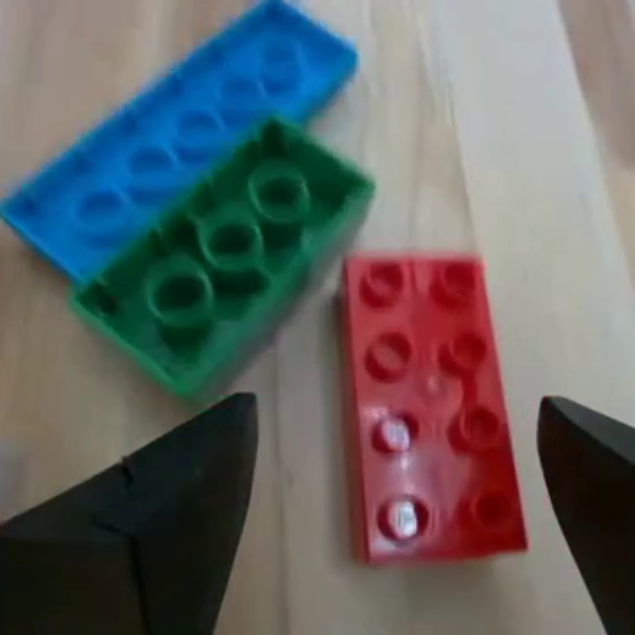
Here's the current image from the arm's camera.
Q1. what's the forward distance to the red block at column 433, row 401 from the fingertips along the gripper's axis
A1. 0.8 cm

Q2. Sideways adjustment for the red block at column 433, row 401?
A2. 0.7 cm to the right

